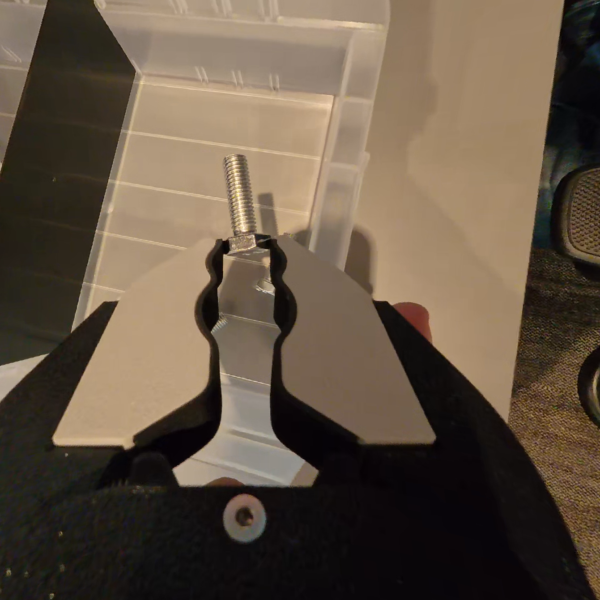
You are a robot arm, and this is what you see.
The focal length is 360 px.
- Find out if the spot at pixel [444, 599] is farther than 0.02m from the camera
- Yes
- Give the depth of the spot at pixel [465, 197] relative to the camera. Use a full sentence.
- The estimated depth of the spot at pixel [465, 197] from the camera is 0.215m.
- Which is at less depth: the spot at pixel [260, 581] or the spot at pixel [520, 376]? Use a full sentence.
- Of the spot at pixel [260, 581] and the spot at pixel [520, 376], the shallower in depth is the spot at pixel [260, 581].
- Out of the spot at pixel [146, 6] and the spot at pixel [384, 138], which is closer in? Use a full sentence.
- Between the spot at pixel [146, 6] and the spot at pixel [384, 138], the lens is nearest to the spot at pixel [146, 6].
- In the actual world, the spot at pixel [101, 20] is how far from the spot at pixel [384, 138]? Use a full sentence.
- The actual distance between the spot at pixel [101, 20] and the spot at pixel [384, 138] is close to 0.172m.
